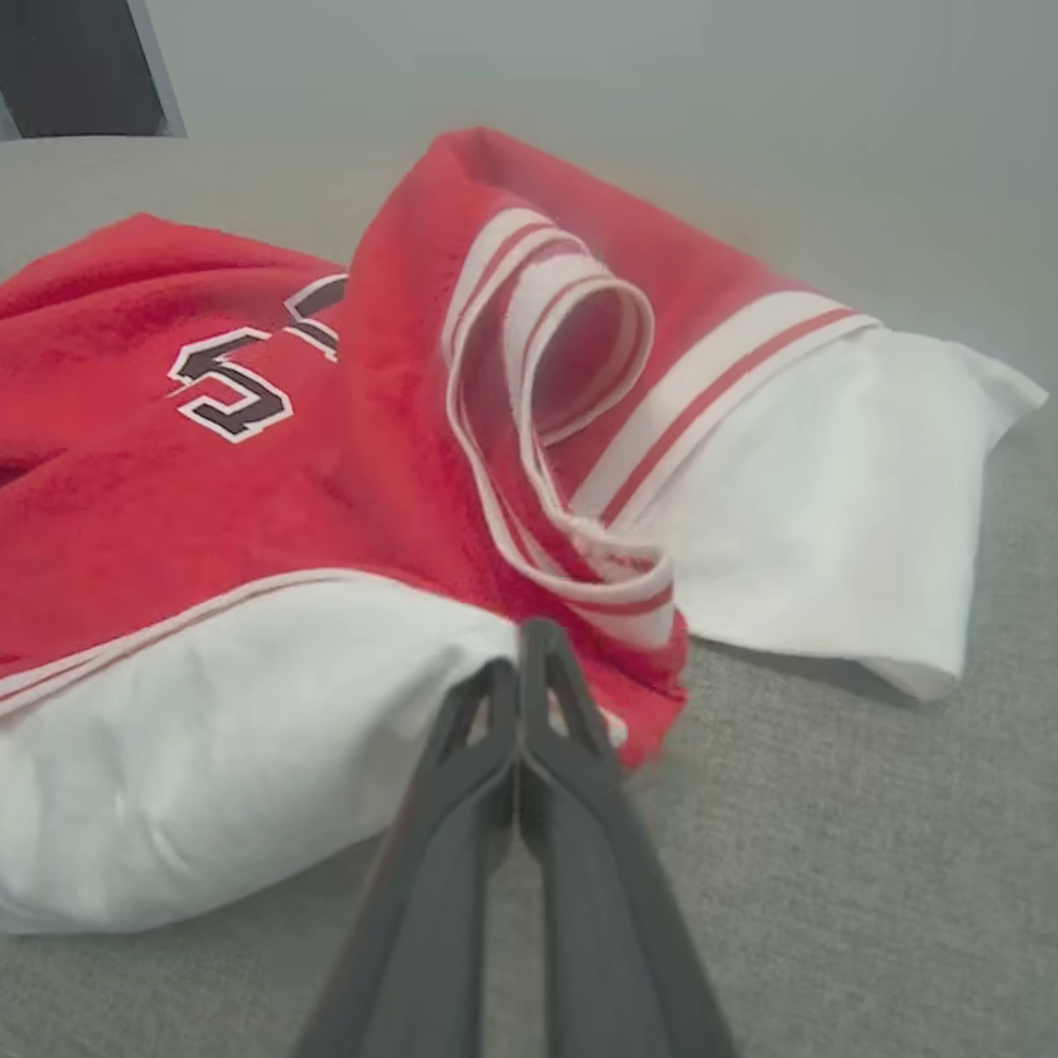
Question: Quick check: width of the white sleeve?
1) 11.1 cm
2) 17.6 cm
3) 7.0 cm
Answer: 3

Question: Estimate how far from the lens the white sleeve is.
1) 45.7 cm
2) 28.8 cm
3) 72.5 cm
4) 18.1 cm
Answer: 4

